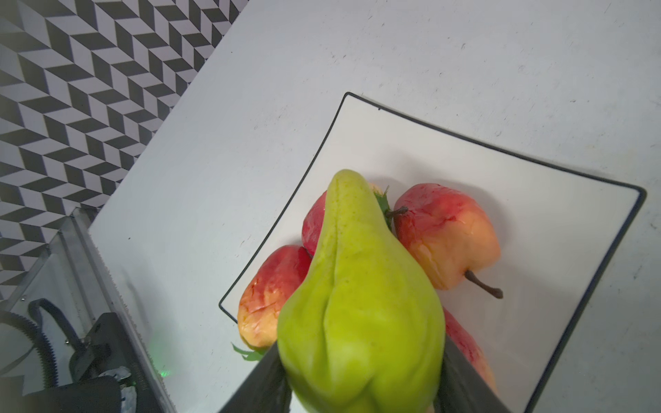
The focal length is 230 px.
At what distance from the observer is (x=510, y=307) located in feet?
0.48

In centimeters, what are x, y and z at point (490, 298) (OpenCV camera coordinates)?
(9.6, 5.4, 15.2)

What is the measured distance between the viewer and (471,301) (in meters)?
0.15

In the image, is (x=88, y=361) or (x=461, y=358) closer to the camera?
(x=461, y=358)

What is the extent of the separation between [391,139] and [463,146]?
0.06 m

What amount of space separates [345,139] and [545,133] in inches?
6.19

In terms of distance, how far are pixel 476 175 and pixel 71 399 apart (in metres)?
0.37

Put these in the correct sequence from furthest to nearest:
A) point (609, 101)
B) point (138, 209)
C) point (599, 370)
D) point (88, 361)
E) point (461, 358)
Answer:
point (138, 209) > point (88, 361) > point (609, 101) > point (599, 370) > point (461, 358)

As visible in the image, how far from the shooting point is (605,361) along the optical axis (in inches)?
5.04

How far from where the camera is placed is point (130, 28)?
1.045ft

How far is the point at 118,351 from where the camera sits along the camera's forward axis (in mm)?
236

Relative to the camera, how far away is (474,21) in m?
0.22

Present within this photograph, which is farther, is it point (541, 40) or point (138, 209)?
point (138, 209)

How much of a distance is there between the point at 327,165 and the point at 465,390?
19.0 centimetres

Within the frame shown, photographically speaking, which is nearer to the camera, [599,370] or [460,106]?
[599,370]

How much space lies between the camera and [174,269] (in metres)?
0.26

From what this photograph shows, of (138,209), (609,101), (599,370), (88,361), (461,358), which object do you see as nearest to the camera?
(461,358)

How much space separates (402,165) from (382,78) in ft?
0.31

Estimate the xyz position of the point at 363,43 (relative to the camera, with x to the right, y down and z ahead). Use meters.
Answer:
(0.021, -0.173, 0.255)

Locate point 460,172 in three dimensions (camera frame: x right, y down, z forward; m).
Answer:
(0.090, -0.029, 0.182)

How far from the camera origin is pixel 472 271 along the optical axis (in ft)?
0.47

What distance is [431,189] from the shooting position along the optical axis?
0.522ft

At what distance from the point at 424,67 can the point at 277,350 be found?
0.24m
